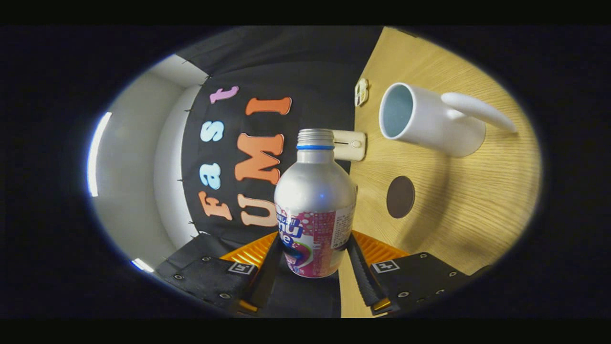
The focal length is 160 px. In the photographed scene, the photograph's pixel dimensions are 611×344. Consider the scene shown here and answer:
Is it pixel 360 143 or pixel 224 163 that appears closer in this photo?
pixel 360 143

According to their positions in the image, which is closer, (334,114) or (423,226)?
(423,226)

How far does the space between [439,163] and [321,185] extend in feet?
0.697

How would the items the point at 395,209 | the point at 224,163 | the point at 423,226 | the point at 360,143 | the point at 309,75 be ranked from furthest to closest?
1. the point at 224,163
2. the point at 309,75
3. the point at 360,143
4. the point at 395,209
5. the point at 423,226

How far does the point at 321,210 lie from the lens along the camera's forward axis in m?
0.099

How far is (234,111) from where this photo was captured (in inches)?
32.80

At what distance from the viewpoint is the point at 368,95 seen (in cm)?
48.6

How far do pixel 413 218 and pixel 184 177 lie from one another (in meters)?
1.418

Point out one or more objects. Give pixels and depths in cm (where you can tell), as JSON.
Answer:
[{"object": "small dark round coaster", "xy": [400, 197], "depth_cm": 28.9}, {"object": "white ceramic cup", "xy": [420, 119], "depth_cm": 11.3}, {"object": "pale wooden table", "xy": [477, 205]}, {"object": "silver metal bottle", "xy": [315, 203], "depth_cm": 9.8}]

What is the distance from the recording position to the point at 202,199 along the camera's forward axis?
99.9 cm

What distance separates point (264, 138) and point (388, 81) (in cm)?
73.5

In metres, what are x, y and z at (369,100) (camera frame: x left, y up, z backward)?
(-0.220, 0.328, -0.480)

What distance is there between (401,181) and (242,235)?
1156mm

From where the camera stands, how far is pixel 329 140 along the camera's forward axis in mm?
108

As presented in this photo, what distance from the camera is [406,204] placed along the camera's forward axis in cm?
26.3

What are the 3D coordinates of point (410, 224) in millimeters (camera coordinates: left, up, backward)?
(-190, -99, -239)

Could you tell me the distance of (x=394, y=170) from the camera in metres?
0.326

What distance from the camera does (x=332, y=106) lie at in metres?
0.798
